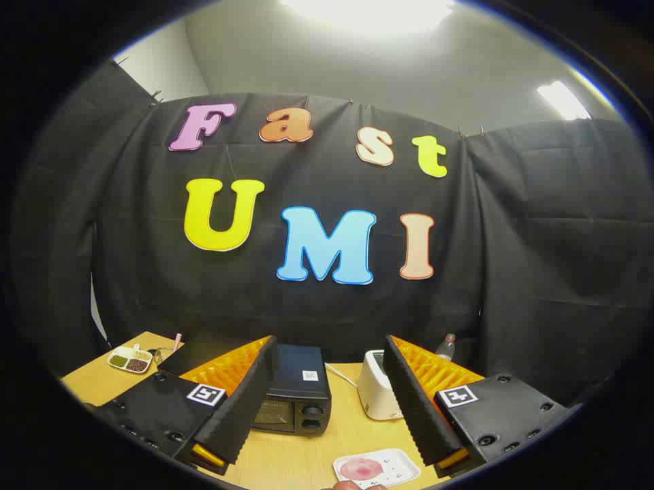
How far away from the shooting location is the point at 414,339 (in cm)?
79.2

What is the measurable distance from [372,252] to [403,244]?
137 mm

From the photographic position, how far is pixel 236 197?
0.734m

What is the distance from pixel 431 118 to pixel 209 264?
139.5 centimetres

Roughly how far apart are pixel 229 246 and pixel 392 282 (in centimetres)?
61.3

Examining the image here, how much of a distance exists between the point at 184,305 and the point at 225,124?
0.868m

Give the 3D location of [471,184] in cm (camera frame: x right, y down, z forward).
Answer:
(67.1, -33.4, 83.0)

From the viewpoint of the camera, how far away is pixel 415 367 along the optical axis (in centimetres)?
9.4

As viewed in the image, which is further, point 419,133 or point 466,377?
point 419,133

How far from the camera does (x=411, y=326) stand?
794 mm

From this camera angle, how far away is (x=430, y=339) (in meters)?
0.788

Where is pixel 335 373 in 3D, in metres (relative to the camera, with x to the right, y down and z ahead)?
(0.022, 0.497, 0.615)

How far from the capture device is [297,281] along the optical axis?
0.742m

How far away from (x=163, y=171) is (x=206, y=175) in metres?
0.238

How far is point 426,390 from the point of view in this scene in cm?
6.9

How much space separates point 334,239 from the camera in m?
0.774

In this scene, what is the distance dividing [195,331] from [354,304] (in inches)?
24.45

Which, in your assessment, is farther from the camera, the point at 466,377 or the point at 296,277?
the point at 296,277

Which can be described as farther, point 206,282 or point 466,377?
point 206,282

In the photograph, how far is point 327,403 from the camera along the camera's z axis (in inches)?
11.13

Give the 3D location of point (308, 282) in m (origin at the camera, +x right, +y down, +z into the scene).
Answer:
(-0.065, 0.149, 0.747)
